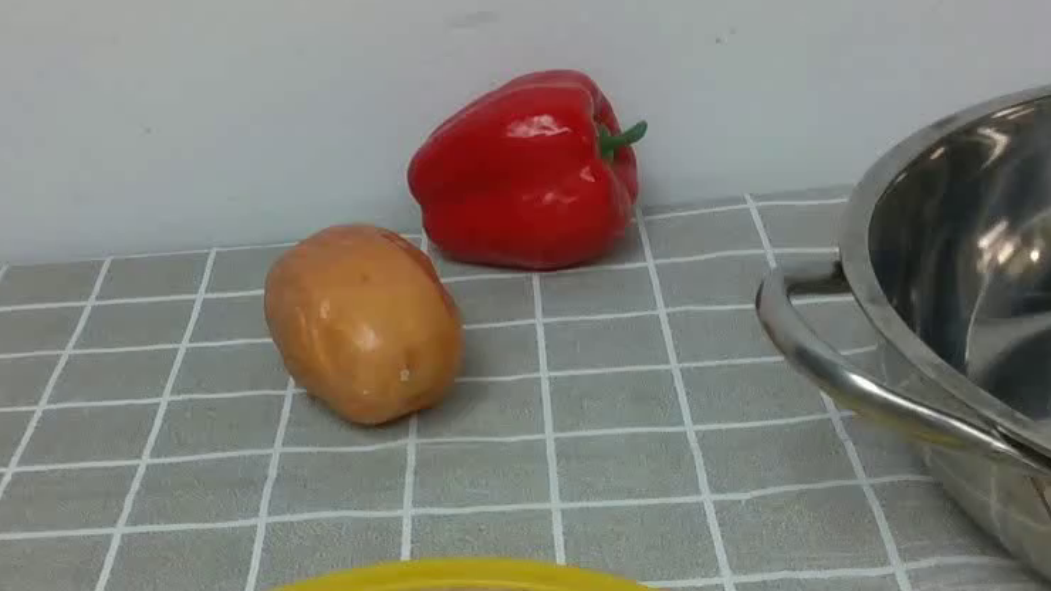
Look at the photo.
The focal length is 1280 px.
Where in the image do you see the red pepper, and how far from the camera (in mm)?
(x=527, y=169), 492 mm
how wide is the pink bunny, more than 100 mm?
not visible
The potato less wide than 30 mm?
nope
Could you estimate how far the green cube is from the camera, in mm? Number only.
no green cube visible
